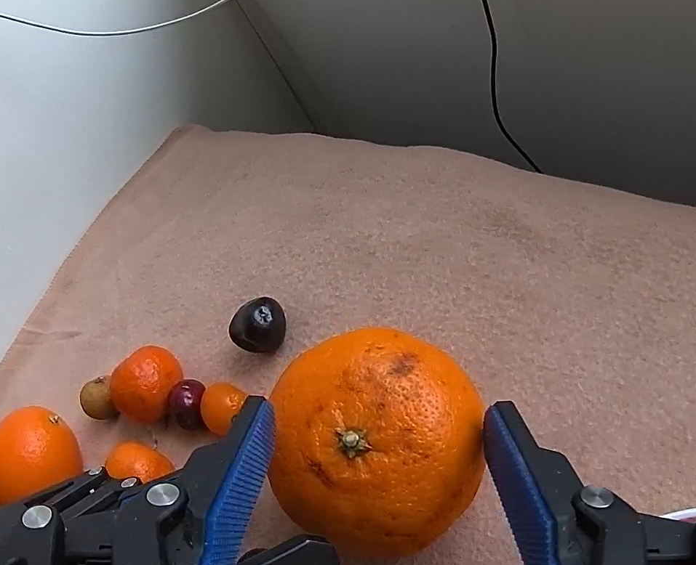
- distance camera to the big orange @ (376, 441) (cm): 11
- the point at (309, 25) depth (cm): 38
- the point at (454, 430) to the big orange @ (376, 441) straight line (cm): 2
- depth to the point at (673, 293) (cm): 14
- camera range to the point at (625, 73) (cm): 24
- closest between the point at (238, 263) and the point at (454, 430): point at (454, 430)
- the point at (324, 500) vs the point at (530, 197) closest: point at (324, 500)
